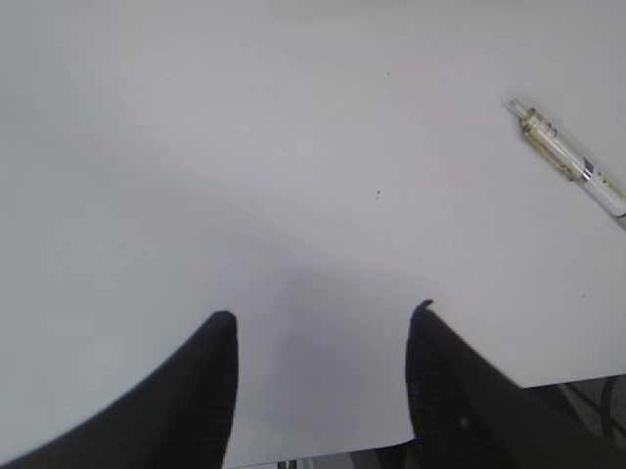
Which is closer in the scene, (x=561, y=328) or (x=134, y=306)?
(x=134, y=306)

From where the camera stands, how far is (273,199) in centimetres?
26.7

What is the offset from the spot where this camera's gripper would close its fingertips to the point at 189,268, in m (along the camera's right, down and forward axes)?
(-0.070, -0.004, 0.144)

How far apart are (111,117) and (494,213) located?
21.9cm

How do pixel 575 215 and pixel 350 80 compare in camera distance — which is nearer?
pixel 350 80

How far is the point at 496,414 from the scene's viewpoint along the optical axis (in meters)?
0.07

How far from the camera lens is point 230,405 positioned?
0.365 ft

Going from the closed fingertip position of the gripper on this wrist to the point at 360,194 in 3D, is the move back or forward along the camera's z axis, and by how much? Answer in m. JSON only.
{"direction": "forward", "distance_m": 0.152}

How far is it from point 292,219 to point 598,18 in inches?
8.30

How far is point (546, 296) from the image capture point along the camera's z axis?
0.29 meters

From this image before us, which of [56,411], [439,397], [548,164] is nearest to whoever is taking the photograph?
[439,397]

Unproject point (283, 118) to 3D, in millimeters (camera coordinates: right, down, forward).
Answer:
(-17, -55, 264)

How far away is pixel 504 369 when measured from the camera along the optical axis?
0.29 m

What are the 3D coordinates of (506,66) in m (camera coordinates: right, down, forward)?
(0.110, -0.086, 0.276)

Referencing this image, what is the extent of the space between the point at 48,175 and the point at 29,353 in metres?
0.10

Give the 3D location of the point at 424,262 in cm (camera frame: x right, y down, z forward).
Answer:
(6.4, 2.6, 28.0)

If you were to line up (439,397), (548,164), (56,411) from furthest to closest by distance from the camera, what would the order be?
1. (548,164)
2. (56,411)
3. (439,397)

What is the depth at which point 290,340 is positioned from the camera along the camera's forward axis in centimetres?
27.4

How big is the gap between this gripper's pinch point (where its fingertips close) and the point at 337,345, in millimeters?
163

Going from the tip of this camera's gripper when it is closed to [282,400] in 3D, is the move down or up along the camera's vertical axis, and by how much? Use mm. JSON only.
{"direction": "down", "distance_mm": 72}

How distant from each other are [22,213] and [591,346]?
0.33 metres

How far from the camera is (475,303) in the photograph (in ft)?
0.94

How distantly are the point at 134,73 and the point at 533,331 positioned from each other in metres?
0.27

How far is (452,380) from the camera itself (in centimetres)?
8.7

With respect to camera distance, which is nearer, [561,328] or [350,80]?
[350,80]

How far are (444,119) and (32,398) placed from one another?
0.27 meters

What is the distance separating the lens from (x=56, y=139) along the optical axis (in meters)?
0.25
